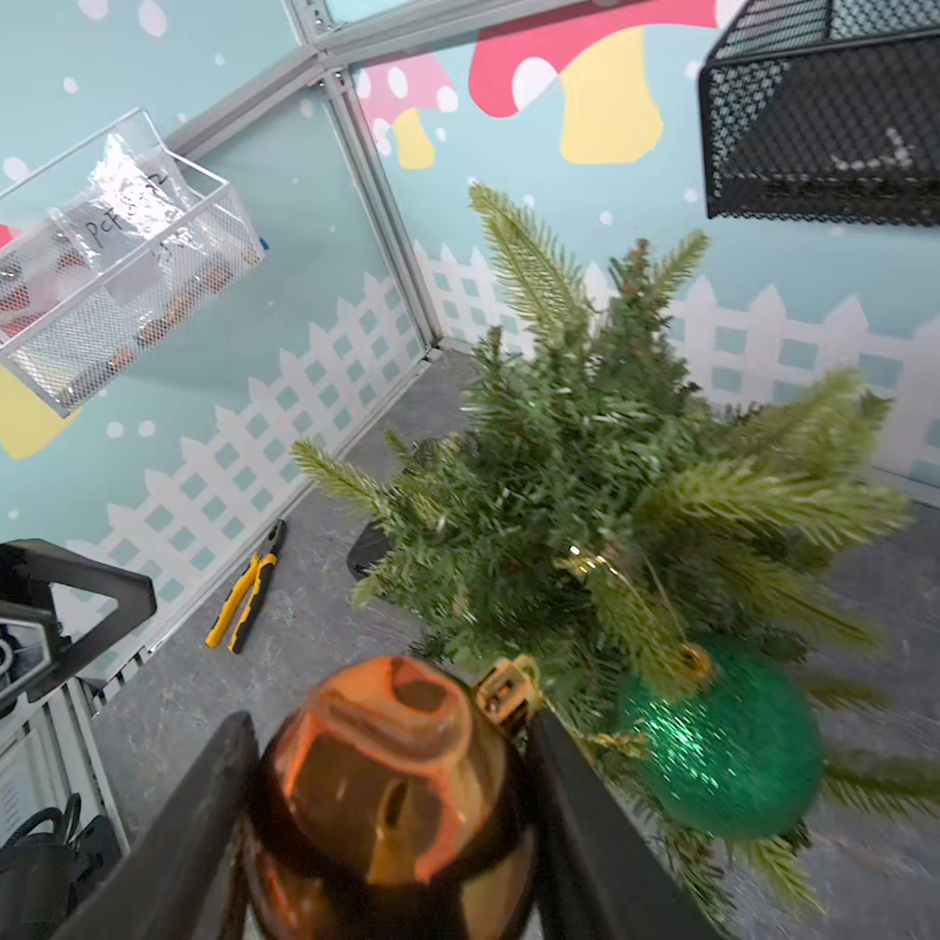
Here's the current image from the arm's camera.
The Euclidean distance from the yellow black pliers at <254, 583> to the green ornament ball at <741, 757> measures 619 mm.
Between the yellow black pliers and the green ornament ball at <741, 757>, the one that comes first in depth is the green ornament ball.
